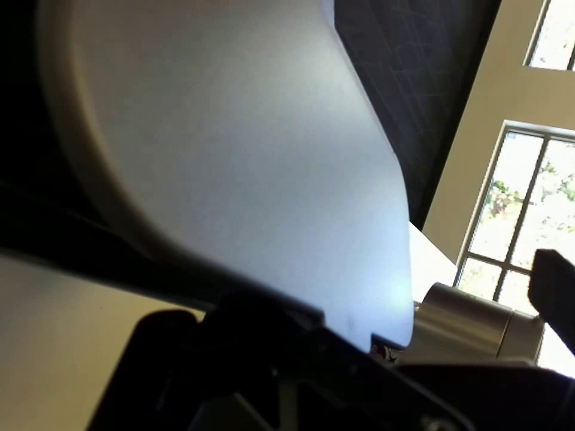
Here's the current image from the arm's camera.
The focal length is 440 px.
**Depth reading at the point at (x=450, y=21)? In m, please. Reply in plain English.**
It's 3.20 meters away.

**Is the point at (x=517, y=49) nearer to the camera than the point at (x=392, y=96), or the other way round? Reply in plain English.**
That's the point at (x=392, y=96).

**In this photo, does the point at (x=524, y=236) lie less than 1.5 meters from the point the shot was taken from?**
No

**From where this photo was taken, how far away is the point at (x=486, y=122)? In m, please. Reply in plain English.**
Close to 3.92 meters.

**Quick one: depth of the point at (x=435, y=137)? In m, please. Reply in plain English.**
3.74 meters, roughly.

